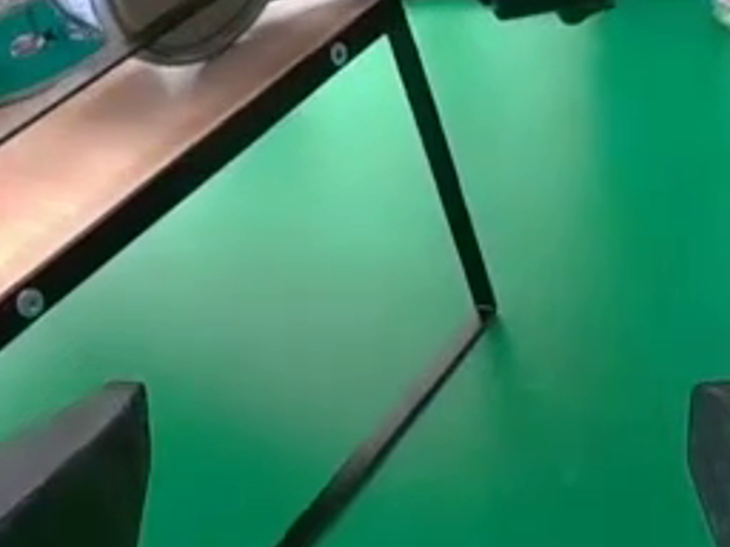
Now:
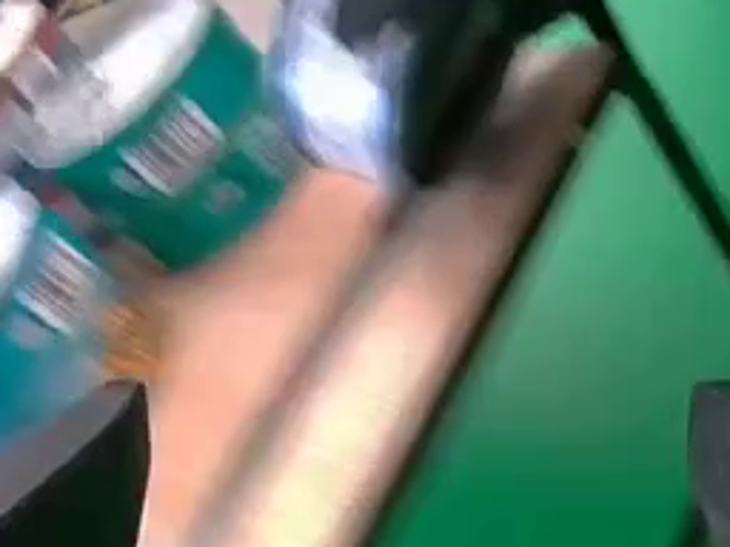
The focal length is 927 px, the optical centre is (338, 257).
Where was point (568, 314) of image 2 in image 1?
[328, 282]
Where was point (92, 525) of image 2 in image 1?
on the gripper
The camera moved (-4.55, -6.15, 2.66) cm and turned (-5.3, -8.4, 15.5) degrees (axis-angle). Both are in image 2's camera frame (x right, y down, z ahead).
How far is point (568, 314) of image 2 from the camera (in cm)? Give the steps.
Same point in image 1: (328, 282)
Lens distortion: small
With the camera's turn undone = (328, 282) rotated by (5.3, 8.4, -15.5) degrees = (459, 180)
Disparity in y = 180 - 314 = -134 px
Pixels from centre = 180 - 257 = -77 px
Depth = (focal length × move down - pixels from centre × move ahead) / disparity = (927 × (-6.15) - (-77) × 2.66) / (-134) = (-5701.05 - (-204.82)) / (-134) = -5496.23 / (-134) = 41.0 cm
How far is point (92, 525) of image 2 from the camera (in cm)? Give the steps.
Same point in image 1: it moves with the camera, so can't triangulate
Depth ≈ 8.7 cm
